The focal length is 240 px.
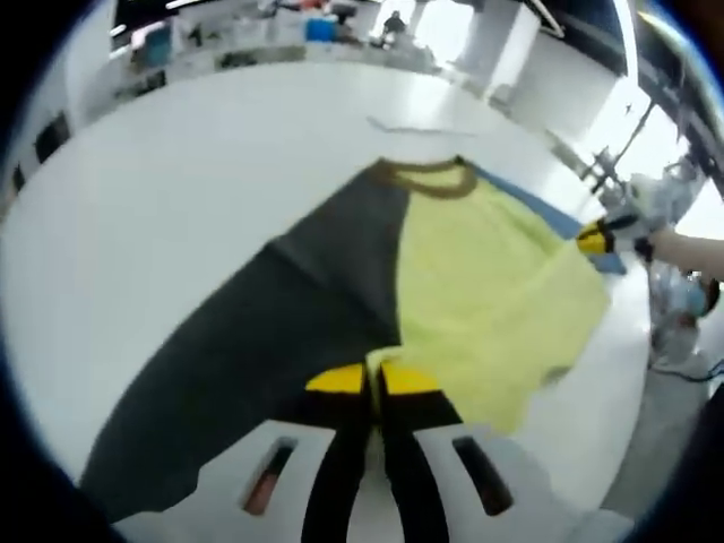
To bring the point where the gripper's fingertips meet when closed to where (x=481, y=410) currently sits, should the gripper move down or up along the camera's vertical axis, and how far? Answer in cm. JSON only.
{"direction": "down", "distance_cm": 3.3}

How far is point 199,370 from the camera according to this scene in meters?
0.098

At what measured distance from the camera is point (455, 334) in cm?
14.3

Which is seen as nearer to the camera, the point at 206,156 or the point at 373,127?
the point at 206,156

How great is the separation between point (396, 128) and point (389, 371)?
0.333 meters

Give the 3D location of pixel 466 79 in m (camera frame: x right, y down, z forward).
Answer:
(1.323, -2.590, 2.399)

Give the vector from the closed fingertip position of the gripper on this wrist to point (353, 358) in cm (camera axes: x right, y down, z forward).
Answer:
(-0.7, 0.0, 0.1)

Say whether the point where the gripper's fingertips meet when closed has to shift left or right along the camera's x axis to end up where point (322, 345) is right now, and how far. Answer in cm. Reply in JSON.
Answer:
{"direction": "left", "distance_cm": 2.4}

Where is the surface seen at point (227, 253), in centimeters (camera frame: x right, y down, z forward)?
(-9.8, -0.9, 14.4)

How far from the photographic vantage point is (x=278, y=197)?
0.605 feet

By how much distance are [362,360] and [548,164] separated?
70.7 centimetres

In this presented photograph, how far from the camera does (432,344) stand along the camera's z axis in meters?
0.136

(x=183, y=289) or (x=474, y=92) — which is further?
(x=474, y=92)

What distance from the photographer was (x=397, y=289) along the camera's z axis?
157 millimetres

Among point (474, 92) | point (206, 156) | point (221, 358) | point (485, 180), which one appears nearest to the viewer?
point (221, 358)

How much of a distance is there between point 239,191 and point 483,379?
23.3 cm

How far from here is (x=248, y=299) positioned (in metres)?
0.129

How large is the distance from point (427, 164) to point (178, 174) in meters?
0.279

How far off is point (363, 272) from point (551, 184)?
49.5 cm

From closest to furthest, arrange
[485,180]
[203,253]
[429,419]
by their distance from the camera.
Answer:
[429,419]
[203,253]
[485,180]

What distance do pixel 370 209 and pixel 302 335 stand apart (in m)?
0.114

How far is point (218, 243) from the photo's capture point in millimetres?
147

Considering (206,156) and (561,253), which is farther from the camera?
(561,253)

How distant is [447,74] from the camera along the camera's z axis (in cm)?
192.9

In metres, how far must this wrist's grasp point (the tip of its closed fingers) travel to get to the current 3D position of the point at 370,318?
0.026

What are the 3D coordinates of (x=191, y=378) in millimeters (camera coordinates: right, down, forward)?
(-98, 61, 94)

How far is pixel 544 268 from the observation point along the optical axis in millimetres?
204
